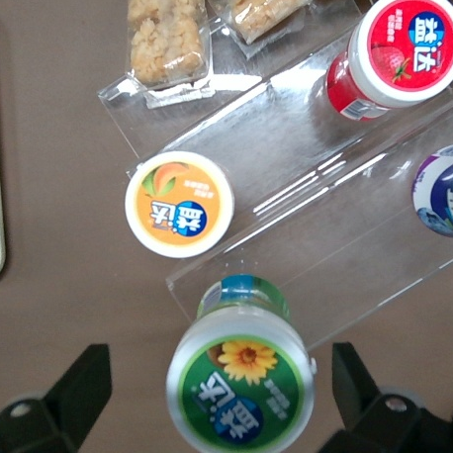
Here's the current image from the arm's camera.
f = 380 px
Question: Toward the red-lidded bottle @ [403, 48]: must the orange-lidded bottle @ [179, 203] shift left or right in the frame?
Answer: right

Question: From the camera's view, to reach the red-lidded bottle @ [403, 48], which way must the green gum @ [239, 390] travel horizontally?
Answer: right

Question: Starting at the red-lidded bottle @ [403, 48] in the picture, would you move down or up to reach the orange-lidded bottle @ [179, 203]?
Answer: down

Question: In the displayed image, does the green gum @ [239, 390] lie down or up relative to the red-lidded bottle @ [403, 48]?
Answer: down

